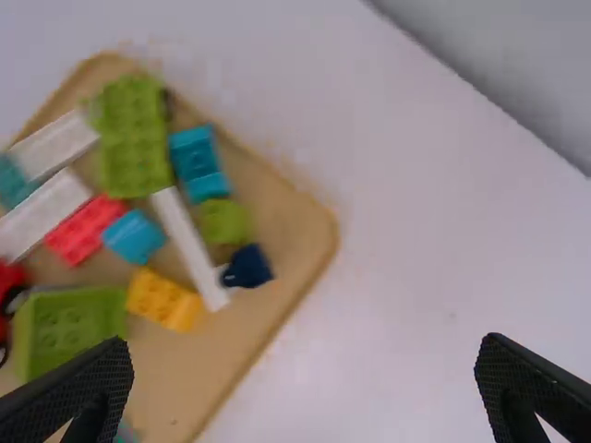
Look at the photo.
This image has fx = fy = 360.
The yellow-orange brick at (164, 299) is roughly 1.4 in across.
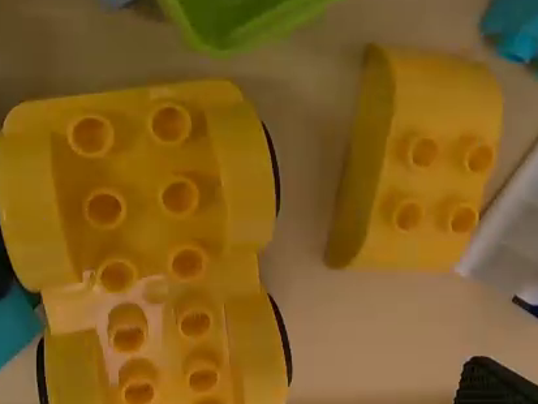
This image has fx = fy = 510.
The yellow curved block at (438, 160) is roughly 1.5 in across.
